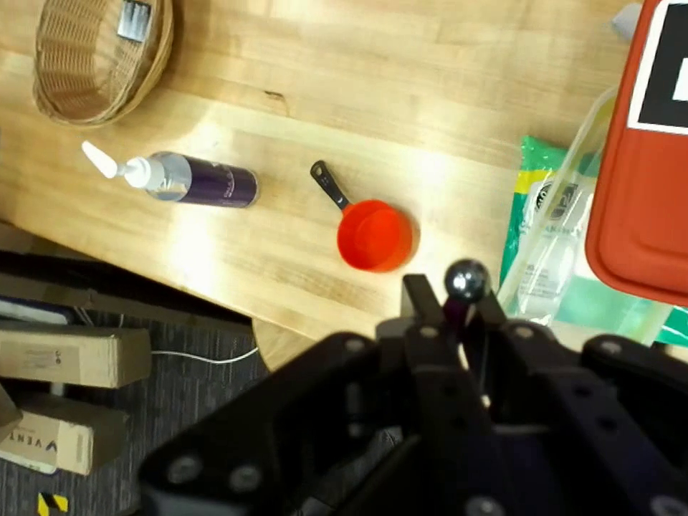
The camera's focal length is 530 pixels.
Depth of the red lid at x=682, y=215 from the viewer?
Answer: about 14.4 inches
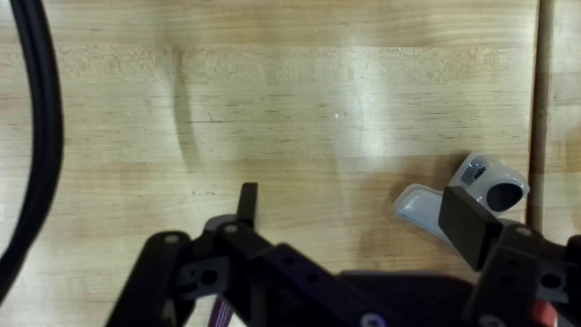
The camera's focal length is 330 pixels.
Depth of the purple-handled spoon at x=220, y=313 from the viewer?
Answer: about 9.5 inches
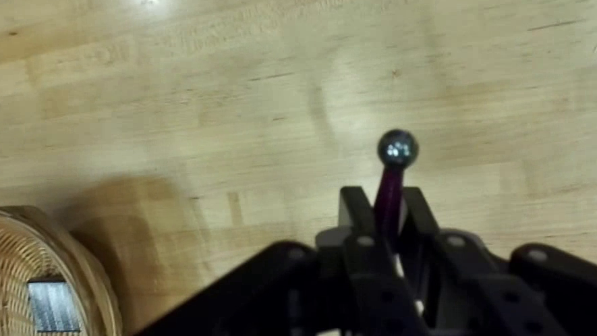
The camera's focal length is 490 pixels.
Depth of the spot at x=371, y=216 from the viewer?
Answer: about 5.6 inches
